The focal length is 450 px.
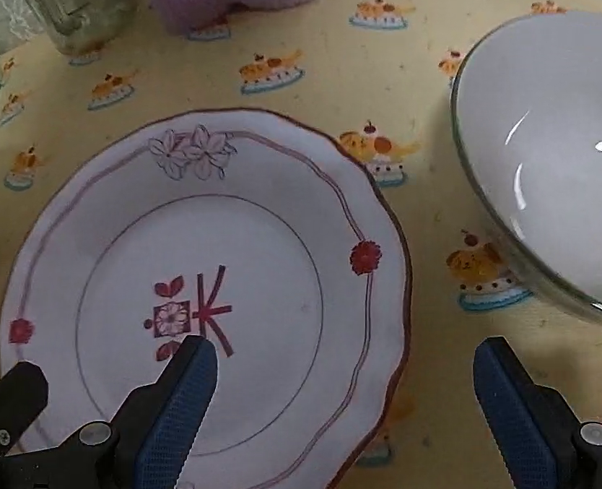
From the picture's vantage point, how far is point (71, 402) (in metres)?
0.16

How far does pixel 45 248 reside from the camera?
7.30 inches

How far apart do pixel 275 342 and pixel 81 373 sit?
9.0 centimetres

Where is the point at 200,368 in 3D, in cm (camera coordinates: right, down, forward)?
(-2.5, 3.0, 10.4)

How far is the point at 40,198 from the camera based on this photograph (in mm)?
243

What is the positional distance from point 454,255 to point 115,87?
9.56 inches

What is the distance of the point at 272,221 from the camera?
0.621 feet

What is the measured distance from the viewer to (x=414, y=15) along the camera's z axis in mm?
247

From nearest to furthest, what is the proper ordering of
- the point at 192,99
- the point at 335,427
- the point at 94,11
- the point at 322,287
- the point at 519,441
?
the point at 519,441 → the point at 335,427 → the point at 322,287 → the point at 192,99 → the point at 94,11

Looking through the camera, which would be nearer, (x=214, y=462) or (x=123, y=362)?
(x=214, y=462)

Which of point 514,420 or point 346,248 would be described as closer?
point 514,420

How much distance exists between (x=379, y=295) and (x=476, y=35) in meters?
0.18

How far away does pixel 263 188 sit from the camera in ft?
0.62

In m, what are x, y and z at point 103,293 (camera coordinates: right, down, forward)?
(-0.092, 0.023, 0.192)

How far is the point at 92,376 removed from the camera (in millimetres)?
175

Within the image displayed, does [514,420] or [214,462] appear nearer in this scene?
[514,420]

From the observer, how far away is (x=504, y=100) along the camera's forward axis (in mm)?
137

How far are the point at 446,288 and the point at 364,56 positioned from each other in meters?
0.14

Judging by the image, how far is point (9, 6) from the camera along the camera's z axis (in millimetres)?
331

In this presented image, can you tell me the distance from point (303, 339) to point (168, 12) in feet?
0.80

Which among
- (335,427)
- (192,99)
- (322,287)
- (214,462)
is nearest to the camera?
(335,427)

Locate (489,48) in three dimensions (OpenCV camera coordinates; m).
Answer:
(0.063, -0.067, 0.131)

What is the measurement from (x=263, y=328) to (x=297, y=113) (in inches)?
4.52
